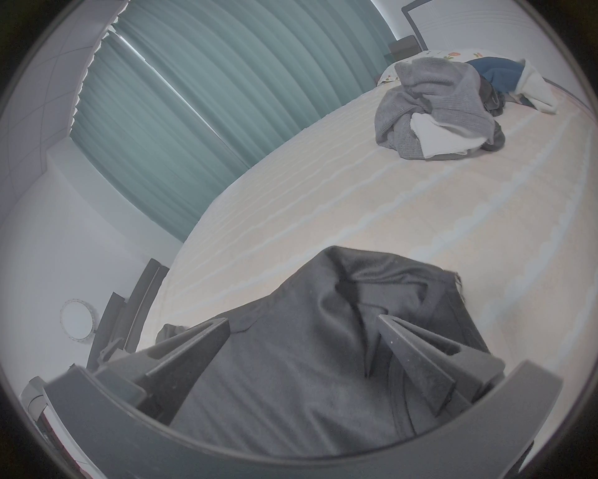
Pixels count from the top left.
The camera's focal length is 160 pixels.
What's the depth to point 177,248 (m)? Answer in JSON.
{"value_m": 2.033}
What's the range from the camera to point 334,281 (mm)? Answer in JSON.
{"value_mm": 146}
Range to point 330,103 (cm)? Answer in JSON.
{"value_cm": 102.9}
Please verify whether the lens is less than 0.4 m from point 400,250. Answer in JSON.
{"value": true}
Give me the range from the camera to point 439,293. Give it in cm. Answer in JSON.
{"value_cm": 9.8}
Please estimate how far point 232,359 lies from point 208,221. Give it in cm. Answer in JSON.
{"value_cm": 83.0}
